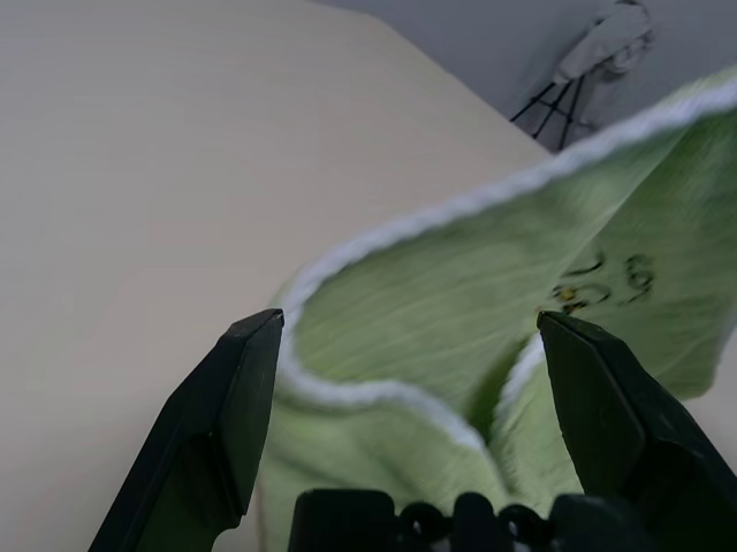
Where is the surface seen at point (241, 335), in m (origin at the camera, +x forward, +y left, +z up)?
(0.097, 0.027, -0.012)

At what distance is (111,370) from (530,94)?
7.498 ft

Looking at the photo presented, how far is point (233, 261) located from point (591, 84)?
2186 millimetres

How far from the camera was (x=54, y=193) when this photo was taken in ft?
0.972

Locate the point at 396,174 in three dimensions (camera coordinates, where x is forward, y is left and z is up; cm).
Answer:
(48.8, -3.0, 11.2)

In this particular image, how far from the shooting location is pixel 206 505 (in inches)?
3.10

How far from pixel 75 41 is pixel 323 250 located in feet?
1.198

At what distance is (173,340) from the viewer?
0.806 feet

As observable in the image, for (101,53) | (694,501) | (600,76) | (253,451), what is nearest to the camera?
(694,501)

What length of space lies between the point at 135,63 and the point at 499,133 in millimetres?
509

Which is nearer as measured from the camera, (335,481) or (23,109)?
(335,481)

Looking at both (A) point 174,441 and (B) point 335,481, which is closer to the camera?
(A) point 174,441

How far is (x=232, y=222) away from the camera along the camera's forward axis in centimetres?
33.5

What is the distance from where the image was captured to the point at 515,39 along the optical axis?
1823mm

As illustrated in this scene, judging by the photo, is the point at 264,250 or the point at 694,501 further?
the point at 264,250

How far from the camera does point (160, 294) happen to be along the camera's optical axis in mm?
265

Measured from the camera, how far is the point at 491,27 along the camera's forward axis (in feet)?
5.631

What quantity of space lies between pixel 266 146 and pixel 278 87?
0.156m

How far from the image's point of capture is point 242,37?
0.646 metres

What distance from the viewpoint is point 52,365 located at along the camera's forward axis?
213mm

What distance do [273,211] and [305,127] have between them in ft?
0.568

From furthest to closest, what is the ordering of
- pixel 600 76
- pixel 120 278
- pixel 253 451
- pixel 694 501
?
pixel 600 76
pixel 120 278
pixel 253 451
pixel 694 501

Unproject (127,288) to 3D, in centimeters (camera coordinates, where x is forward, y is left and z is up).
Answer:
(26.1, 13.9, -0.5)
